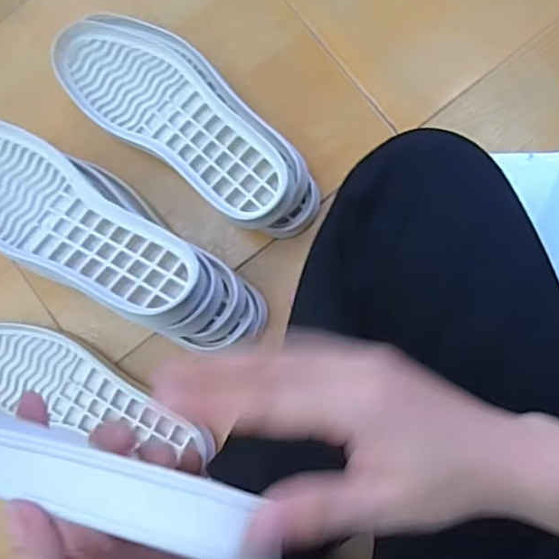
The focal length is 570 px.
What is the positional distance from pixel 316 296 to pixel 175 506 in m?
0.21

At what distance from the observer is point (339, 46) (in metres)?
0.61

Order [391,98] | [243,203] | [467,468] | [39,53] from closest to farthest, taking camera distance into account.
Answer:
[467,468] → [243,203] → [391,98] → [39,53]

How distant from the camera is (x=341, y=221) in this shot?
397 mm

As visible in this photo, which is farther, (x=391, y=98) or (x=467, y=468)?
(x=391, y=98)

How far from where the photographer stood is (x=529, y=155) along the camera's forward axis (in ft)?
1.82

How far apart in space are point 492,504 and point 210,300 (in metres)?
0.31

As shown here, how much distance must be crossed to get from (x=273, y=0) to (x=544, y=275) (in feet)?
1.38

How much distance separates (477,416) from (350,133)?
39.4 cm

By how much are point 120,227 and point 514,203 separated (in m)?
0.33

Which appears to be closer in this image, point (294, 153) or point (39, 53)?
point (294, 153)

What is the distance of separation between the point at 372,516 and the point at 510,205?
26.9cm

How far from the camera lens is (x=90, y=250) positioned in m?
0.52

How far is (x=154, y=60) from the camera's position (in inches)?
23.81

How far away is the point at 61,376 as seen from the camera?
602mm

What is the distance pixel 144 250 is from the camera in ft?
1.67

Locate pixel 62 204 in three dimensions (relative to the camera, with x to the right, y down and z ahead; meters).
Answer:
(-0.191, -0.065, 0.545)

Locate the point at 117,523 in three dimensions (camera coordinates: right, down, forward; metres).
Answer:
(-0.062, 0.095, 0.225)

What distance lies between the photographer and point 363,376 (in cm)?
24.3

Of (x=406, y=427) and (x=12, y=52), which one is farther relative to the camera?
(x=12, y=52)

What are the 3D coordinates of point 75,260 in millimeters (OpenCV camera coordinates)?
(-173, -15, 520)

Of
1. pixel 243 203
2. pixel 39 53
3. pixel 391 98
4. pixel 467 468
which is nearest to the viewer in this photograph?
pixel 467 468

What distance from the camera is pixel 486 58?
1.895ft
